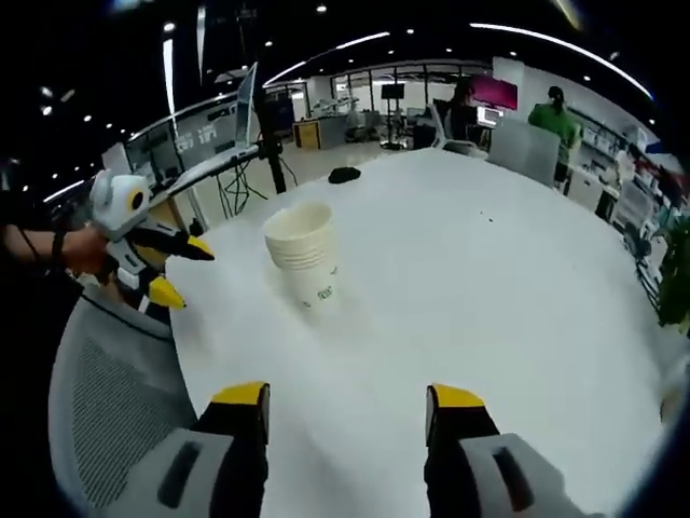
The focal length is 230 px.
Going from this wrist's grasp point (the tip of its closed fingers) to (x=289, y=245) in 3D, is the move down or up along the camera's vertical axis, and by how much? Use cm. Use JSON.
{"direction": "up", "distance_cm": 8.3}

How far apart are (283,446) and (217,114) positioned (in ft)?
20.683

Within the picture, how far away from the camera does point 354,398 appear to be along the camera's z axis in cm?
19.7

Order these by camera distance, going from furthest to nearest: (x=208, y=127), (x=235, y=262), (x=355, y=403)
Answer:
(x=208, y=127)
(x=235, y=262)
(x=355, y=403)

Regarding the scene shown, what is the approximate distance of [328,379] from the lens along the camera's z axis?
21.5 centimetres

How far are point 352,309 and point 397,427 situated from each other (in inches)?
6.01

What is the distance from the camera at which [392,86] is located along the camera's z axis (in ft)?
9.385

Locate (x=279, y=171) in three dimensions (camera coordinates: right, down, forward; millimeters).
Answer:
(-225, -346, 682)

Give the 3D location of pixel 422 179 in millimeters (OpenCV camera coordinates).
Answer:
(219, -274, 592)

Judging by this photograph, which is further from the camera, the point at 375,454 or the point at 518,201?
the point at 518,201

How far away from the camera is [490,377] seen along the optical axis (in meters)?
0.188

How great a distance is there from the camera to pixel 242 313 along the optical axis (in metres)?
0.291

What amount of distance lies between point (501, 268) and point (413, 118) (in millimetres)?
4338

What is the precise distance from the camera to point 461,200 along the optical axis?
482 millimetres

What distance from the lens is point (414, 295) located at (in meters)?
0.286

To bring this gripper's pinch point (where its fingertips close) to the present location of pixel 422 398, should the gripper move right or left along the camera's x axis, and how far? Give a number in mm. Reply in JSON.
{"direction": "right", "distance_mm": 62}

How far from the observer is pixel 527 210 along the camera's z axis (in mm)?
441

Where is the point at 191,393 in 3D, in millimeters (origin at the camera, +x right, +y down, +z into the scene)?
(-189, 145, 200)

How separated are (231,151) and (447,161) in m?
0.787

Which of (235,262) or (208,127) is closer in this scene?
(235,262)

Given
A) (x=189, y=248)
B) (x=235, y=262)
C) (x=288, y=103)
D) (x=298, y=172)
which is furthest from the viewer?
(x=288, y=103)

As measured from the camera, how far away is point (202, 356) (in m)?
0.239

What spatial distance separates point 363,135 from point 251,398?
17.658 ft

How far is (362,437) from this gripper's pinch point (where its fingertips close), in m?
0.101

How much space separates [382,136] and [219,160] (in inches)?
192.87

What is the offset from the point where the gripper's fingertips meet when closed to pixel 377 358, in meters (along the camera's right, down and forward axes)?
(0.022, 0.034, 0.099)
